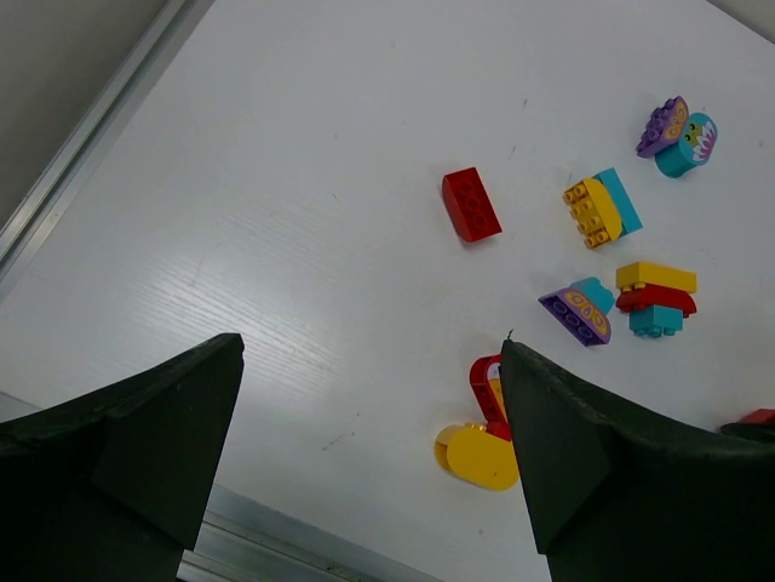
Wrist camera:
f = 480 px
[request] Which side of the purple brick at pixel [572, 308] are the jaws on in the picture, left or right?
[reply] Left
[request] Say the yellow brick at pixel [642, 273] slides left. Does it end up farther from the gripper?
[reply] No
